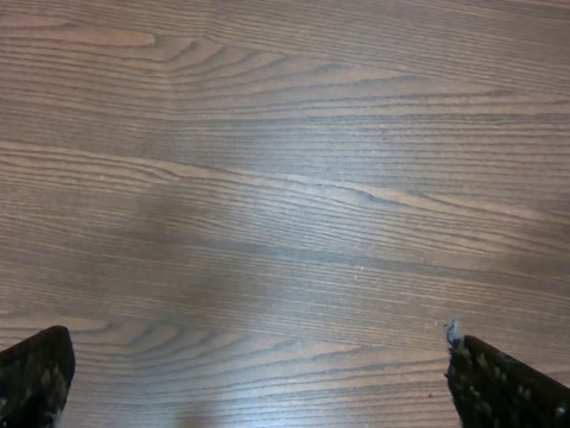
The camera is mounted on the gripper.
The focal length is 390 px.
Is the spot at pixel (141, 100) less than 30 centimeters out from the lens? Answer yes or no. No
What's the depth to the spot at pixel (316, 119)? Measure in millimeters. 394 millimeters from the camera.
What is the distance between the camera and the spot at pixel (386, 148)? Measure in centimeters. 40.3 centimeters or so.
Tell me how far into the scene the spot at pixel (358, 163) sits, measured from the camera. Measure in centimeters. Close to 39.9 centimeters.
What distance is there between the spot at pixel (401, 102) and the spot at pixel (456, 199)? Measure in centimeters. I'd say 11.6 centimeters.
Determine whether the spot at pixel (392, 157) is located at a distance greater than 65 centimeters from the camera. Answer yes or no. No
